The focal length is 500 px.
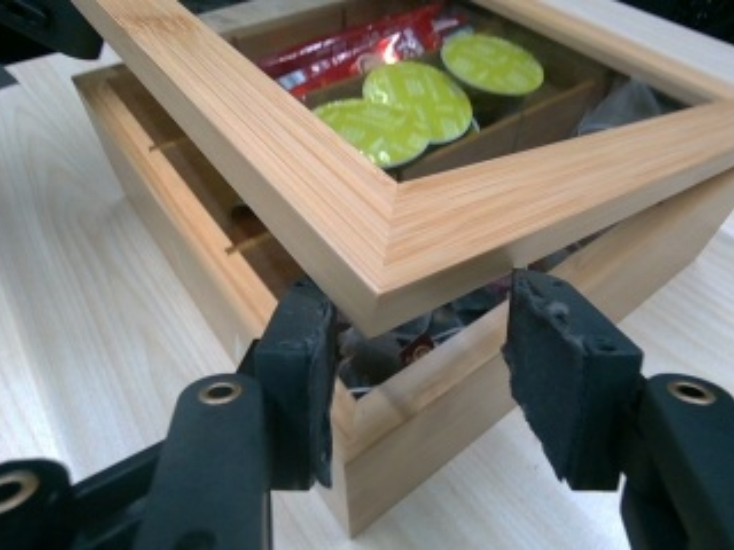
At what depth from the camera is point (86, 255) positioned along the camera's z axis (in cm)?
26.5

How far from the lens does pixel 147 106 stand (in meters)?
0.228

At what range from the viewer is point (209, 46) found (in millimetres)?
168

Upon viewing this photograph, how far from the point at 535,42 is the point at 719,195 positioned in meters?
0.123

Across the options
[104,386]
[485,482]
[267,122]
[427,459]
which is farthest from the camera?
[104,386]

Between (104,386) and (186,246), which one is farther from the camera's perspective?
(104,386)

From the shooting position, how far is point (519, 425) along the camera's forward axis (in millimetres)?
204

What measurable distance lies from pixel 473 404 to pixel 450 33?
213 millimetres

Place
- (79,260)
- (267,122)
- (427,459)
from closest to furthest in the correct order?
(267,122), (427,459), (79,260)

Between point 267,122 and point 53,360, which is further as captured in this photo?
point 53,360

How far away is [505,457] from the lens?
0.195 metres

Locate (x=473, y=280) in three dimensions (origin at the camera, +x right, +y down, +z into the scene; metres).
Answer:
(0.021, 0.001, 0.096)

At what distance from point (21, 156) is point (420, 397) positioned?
0.320 meters

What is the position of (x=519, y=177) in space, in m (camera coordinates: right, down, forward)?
(0.038, -0.024, 0.124)

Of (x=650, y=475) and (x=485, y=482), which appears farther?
(x=485, y=482)

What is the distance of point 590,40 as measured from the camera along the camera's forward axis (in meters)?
0.243

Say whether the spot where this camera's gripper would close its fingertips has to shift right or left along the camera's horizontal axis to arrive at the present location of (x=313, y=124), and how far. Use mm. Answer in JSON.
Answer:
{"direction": "left", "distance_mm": 26}

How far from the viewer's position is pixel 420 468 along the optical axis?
170 millimetres

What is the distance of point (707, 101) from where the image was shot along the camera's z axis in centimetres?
20.7

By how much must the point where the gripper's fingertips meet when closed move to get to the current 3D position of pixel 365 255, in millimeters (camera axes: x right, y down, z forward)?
(-12, -10, -26)

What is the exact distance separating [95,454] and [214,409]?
0.542 feet

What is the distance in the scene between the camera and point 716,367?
0.222 meters

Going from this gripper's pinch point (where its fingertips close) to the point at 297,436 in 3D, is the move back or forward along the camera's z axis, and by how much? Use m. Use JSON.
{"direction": "back", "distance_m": 0.038}

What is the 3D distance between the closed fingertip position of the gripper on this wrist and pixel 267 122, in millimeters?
59

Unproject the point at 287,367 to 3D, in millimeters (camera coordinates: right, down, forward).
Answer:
(-11, 13, 72)

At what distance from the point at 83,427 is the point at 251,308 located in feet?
0.381
